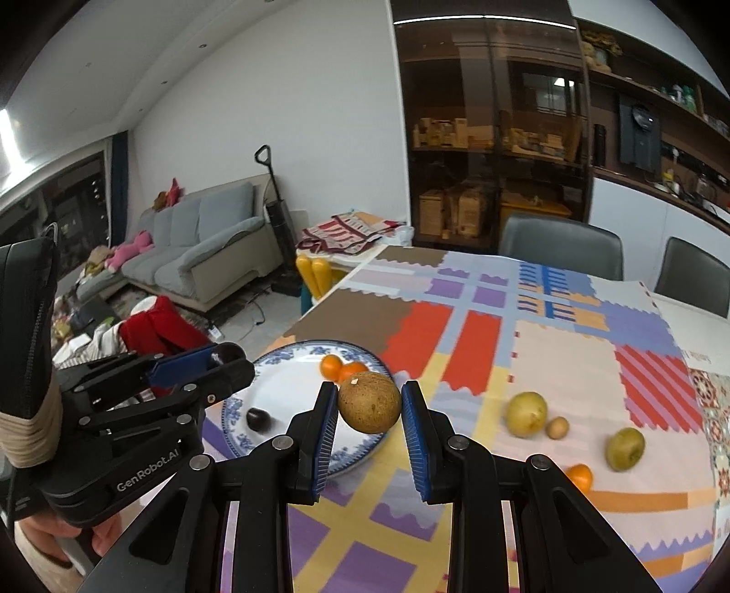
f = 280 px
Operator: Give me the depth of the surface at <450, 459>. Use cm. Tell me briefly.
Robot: Measured from the camera, the surface at <450, 459> is 7.1 centimeters away.
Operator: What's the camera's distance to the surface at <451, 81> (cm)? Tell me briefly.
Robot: The surface at <451, 81> appears at a camera distance of 92.2 centimeters.
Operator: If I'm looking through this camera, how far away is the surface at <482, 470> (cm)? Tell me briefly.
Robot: The surface at <482, 470> appears at a camera distance of 6.1 centimeters.
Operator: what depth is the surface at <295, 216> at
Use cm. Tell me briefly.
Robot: The distance between the lens and the surface at <295, 216> is 198.7 centimeters.
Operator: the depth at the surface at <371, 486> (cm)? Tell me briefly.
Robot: Seen from the camera, the surface at <371, 486> lies at a depth of 23.5 centimeters.
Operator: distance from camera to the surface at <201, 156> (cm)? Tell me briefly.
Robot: The depth of the surface at <201, 156> is 206.4 centimeters.
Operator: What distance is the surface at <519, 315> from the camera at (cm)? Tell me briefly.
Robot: In camera coordinates, the surface at <519, 315> has a depth of 43.4 centimeters.
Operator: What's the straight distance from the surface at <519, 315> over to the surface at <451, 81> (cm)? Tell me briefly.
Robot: The straight-line distance between the surface at <519, 315> and the surface at <451, 81> is 118.7 centimeters.
